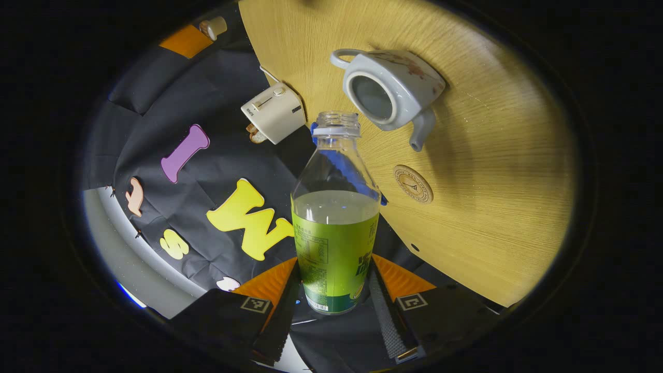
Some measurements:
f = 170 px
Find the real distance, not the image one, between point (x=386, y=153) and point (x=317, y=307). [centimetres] 30.8
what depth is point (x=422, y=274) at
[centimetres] 66.6
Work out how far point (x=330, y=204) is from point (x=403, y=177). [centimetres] 28.8
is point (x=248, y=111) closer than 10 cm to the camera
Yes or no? No.
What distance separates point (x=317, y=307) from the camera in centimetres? 10.8
